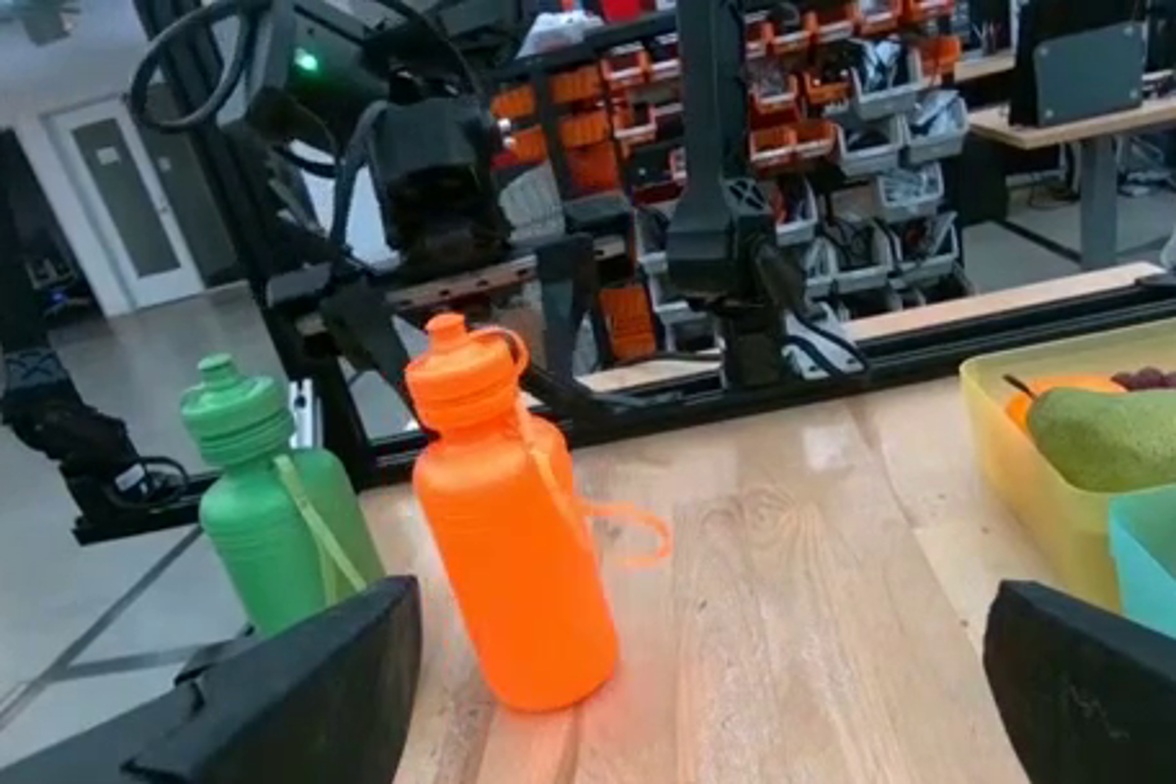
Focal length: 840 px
### An arrow drawn on the photo from the orange bottle located at (496, 468) to the green bottle located at (284, 524) points which way horizontally, right or left?
1. left 2. right
1

### If something struck the green bottle located at (284, 524) on its right as seen in the photo, would the green bottle located at (284, 524) move toward the middle or the edge of the frame?
1. the middle 2. the edge
2

